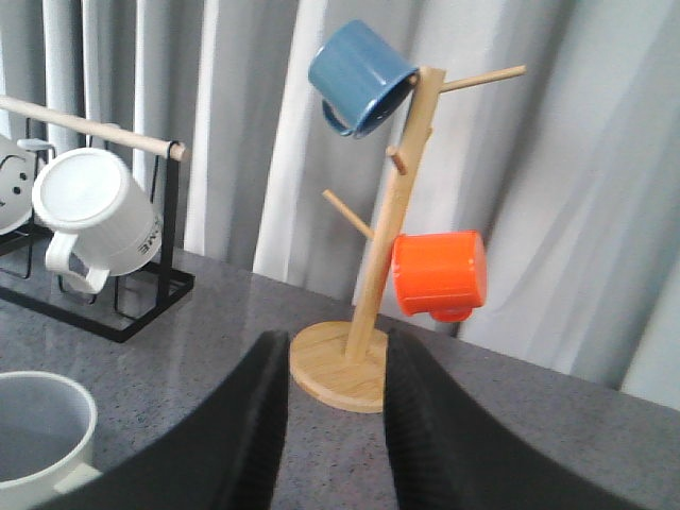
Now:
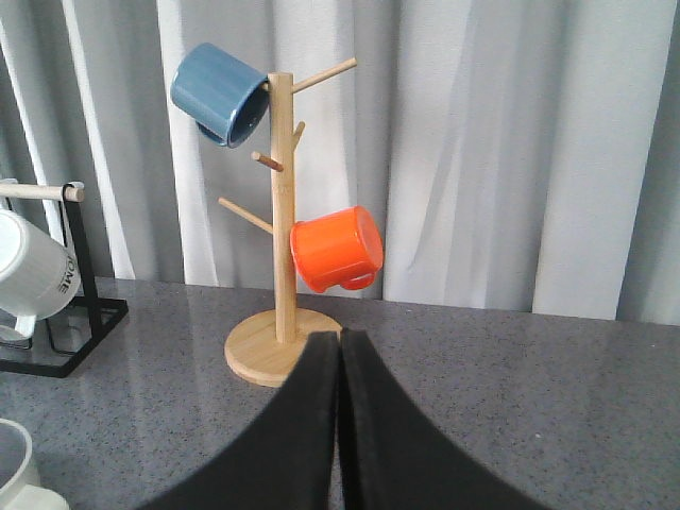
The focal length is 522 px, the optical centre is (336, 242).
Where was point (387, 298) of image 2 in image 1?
[462, 337]
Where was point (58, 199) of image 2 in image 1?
[160, 154]
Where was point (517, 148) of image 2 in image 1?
[656, 208]
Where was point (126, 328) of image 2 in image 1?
[189, 305]
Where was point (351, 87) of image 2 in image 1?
[489, 101]
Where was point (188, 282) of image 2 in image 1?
[256, 271]
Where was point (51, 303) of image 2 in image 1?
[128, 261]
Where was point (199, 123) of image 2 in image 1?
[327, 105]
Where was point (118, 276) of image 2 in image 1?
[187, 249]
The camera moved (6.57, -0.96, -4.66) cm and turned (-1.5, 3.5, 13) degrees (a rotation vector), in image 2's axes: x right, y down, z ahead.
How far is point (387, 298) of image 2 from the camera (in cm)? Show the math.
In image 1: (462, 337)
Lens distortion: small
Corrected for the turn = (462, 337) rotated by (1.5, -3.5, -13) degrees = (445, 295)
Disparity in x = 445 - 387 = 58 px
Pixels from centre = 445 - 336 = 109 px
Depth = (focal length · move right - pixels from centre · move ahead) / disparity = (522 · 6.57 - 109 · (-4.66)) / 58 = (3429.54 - (-507.94)) / 58 = 3937.48 / 58 = 67.9 cm
